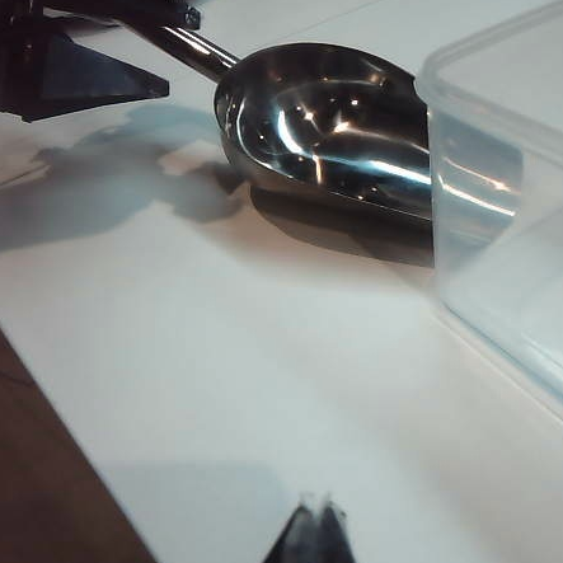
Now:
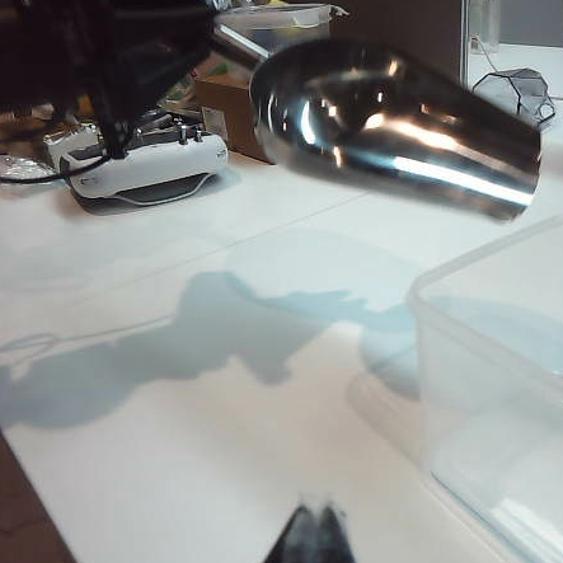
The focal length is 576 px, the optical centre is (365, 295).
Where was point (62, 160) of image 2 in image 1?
out of view
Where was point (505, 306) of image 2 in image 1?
[542, 105]
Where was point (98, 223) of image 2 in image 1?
hidden
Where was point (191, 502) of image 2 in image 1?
[176, 342]
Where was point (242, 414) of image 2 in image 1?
[230, 249]
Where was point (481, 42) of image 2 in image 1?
out of view
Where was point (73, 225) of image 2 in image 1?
hidden
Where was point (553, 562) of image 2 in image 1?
out of view
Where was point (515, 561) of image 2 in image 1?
[544, 396]
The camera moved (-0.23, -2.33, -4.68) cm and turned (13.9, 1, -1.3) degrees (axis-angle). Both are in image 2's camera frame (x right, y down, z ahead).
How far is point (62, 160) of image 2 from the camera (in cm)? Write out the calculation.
In image 1: out of view, so can't triangulate
Estimated depth: about 62.7 cm
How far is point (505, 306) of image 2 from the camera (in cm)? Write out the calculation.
In image 1: (542, 105)
Lens distortion: small
Corrected for the turn = (542, 105) rotated by (-13.9, -1, 1.3) degrees = (526, 255)
Shift in y = 255 - 306 = -51 px
Pixels from centre = 255 - 295 = -40 px
Depth = (focal length * move down - pixels from centre * move ahead) / shift = (576 * (-2.33) - (-40) * (-4.68)) / (-51) = (-1342.08 - 187.2) / (-51) = -1529.28 / (-51) = 30.0 cm
